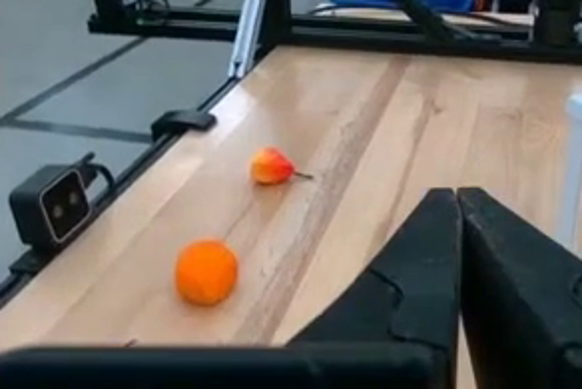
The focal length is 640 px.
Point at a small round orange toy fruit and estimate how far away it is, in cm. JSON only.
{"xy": [208, 260], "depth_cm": 41.9}
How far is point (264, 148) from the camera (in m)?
0.554
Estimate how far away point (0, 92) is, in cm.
265.8
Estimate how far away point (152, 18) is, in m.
0.895
